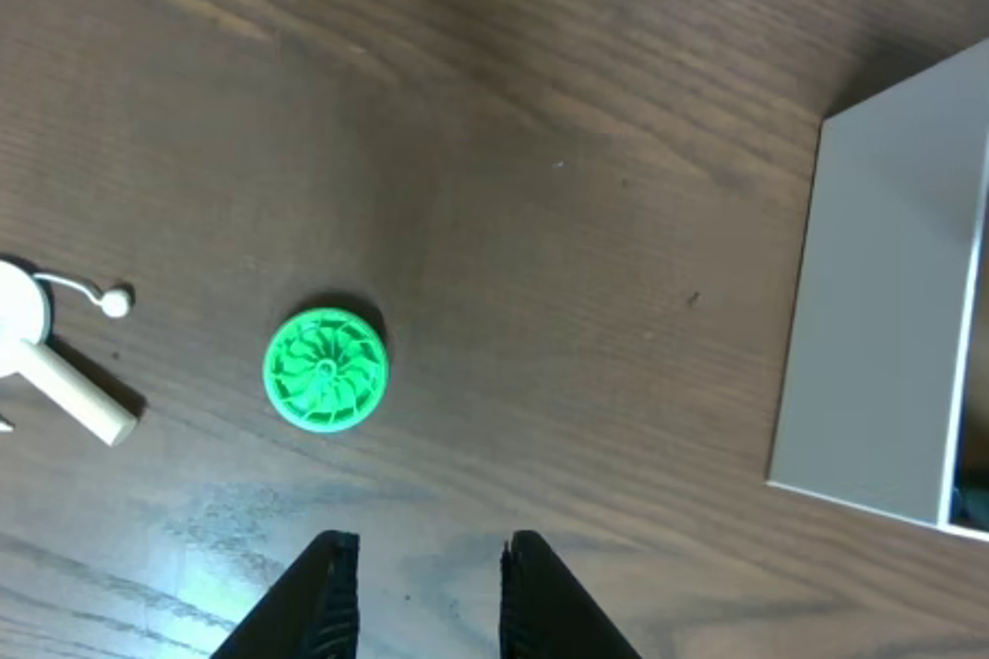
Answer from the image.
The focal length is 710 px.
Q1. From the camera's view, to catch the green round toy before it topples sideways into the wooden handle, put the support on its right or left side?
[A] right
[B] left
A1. [B] left

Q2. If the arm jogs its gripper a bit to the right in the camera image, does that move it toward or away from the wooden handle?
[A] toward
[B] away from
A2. [B] away from

